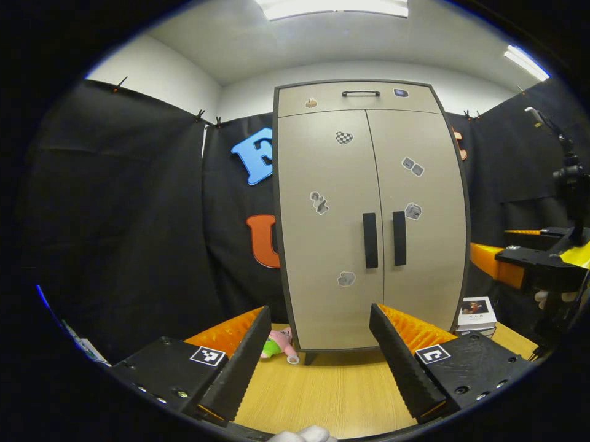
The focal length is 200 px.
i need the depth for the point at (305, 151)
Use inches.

18.9 inches from the camera.

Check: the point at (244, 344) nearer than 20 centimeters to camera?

Yes

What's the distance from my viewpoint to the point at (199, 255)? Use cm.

About 87.7 centimeters from the camera.

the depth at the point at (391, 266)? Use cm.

Close to 44.5 centimeters.

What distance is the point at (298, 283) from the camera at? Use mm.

About 494 millimeters from the camera.

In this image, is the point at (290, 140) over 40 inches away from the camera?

No

